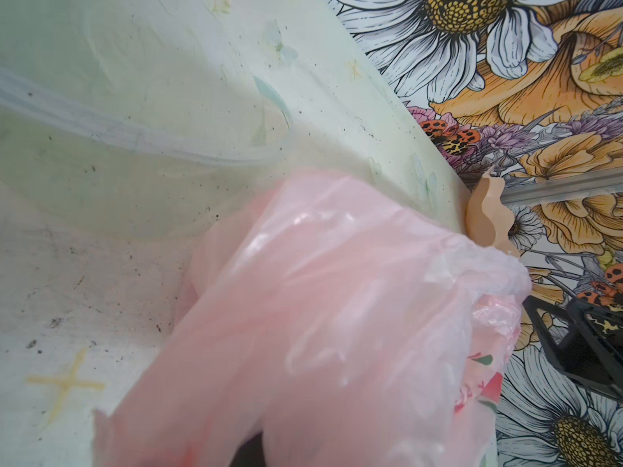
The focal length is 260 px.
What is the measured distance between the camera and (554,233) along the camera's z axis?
717mm

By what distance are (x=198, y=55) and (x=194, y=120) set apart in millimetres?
53

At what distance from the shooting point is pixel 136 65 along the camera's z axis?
0.162 m

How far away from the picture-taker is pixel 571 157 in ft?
2.070

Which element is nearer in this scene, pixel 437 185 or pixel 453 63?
pixel 453 63

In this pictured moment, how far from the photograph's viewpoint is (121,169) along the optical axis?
5.87 inches

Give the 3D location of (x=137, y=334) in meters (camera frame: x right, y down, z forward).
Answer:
(-0.104, 0.056, 0.146)

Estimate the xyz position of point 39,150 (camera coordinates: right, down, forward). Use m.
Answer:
(-0.144, -0.041, 0.121)

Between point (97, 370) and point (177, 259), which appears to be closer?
point (97, 370)

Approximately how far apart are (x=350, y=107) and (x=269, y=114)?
152 millimetres

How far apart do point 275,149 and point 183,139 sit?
0.089 metres

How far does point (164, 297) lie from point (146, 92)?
130 millimetres

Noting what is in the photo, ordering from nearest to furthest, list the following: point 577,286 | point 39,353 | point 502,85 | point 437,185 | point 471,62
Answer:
point 39,353 < point 471,62 < point 502,85 < point 437,185 < point 577,286

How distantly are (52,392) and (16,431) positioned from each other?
1.7 cm

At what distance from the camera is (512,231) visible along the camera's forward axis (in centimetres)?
77.2

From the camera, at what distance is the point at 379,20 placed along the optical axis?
0.374m

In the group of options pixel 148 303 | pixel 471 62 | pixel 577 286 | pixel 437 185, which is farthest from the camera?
pixel 577 286

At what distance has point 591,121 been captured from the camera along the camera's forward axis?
1.741ft

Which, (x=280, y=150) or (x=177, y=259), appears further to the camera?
(x=280, y=150)

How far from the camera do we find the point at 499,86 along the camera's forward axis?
469 mm

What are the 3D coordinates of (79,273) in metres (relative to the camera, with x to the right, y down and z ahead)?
(-0.126, 0.020, 0.129)

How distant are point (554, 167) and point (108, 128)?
0.862m

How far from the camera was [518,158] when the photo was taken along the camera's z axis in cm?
64.7
